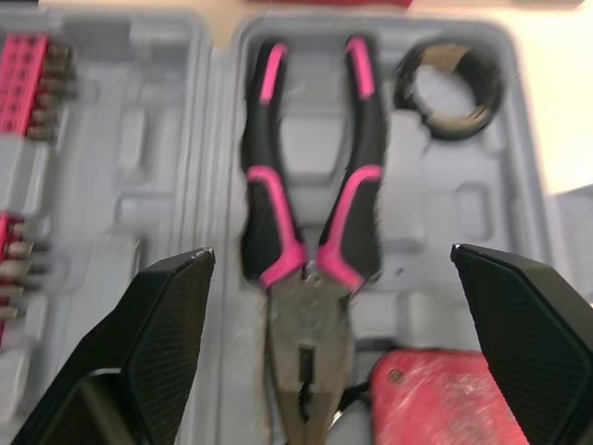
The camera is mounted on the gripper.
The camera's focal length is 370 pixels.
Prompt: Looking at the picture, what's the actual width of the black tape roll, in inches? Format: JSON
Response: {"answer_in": 1.8}

